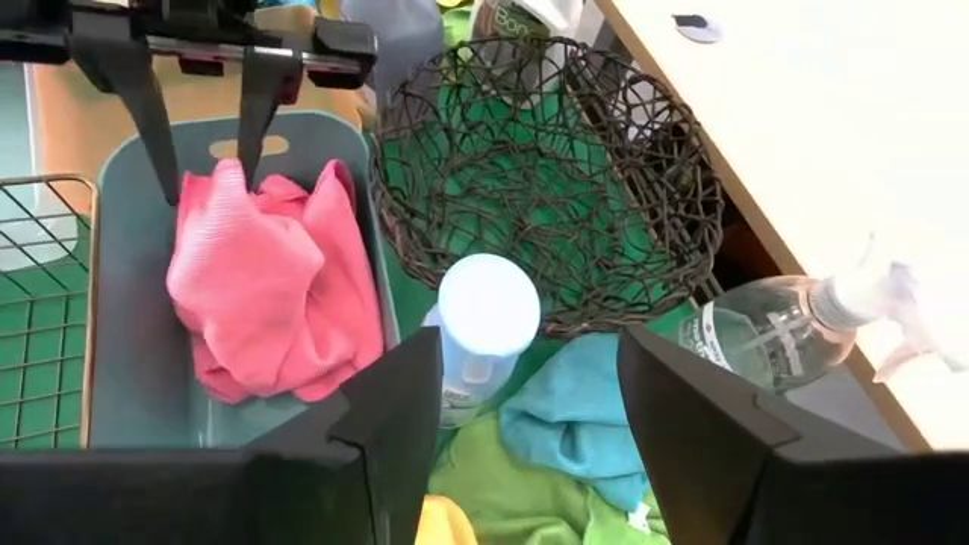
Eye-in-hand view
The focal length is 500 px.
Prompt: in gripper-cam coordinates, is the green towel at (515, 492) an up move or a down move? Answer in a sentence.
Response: Shift down, then it points at the green towel at (515, 492).

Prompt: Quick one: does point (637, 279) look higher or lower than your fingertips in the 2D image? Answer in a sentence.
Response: Point (637, 279) is higher in the 2D image.

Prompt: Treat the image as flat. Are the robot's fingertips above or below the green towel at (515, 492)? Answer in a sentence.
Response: The robot's fingertips appear above the green towel at (515, 492) in the image.

